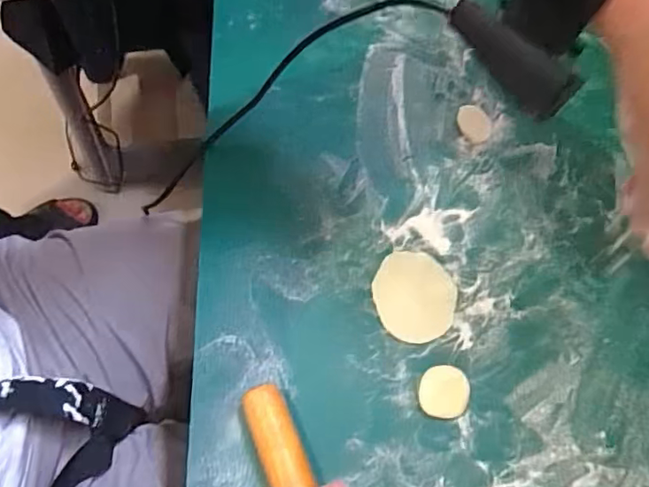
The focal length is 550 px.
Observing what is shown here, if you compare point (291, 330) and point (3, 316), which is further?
point (3, 316)

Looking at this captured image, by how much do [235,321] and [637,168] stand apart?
274 mm

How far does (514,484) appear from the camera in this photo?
36.1cm

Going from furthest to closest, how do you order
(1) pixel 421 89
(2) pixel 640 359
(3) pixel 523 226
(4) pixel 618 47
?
(1) pixel 421 89 → (3) pixel 523 226 → (2) pixel 640 359 → (4) pixel 618 47

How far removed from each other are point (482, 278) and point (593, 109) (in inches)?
7.77

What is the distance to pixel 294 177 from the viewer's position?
17.91 inches

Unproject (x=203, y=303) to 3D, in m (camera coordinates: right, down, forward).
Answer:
(-0.090, 0.044, 0.409)

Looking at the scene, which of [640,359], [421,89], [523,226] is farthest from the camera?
[421,89]

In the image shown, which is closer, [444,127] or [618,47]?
[618,47]

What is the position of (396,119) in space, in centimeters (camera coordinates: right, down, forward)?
(6.3, -10.8, 48.0)

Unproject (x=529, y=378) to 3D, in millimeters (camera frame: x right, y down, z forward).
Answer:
(144, 95, 388)

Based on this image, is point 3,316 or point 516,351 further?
point 3,316

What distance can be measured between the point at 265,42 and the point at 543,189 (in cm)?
28.2

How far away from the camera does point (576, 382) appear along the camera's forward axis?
386 millimetres

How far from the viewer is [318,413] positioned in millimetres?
381

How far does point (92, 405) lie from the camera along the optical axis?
456mm

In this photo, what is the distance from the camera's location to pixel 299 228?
1.426 feet

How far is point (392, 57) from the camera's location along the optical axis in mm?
506

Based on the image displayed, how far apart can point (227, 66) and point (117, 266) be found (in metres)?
0.21

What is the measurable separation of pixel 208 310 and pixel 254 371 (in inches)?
2.25

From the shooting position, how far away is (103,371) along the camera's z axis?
0.51 m

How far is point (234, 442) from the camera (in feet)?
1.22

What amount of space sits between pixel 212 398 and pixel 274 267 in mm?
105
